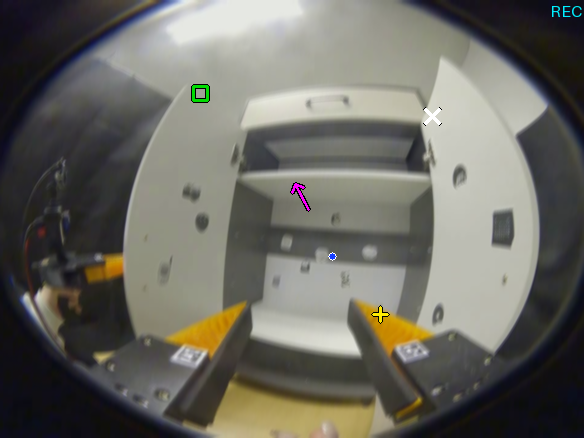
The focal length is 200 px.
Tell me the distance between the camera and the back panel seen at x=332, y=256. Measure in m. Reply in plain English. Measured from the camera, the back panel seen at x=332, y=256 is 0.625 m away.
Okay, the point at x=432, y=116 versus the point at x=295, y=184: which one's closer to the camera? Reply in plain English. Of the point at x=432, y=116 and the point at x=295, y=184, nearest the camera position is the point at x=432, y=116.
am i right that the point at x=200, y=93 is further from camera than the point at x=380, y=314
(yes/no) Yes
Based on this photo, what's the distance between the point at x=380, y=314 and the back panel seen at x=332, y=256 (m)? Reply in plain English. The distance of the point at x=380, y=314 from the back panel seen at x=332, y=256 is about 0.524 m.
